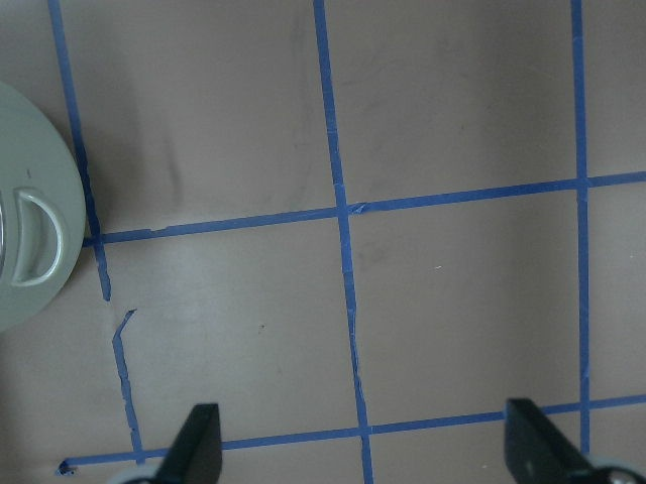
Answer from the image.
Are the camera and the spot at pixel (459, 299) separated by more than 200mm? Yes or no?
yes
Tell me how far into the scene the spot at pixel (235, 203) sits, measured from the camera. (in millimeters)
The depth is 459mm.
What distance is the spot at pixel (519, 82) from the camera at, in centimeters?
Close to 44.0cm.
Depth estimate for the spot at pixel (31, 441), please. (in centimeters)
50.3cm or so.
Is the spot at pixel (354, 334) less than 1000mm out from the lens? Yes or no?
yes
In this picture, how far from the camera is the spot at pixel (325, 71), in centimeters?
Maybe 43.6cm.
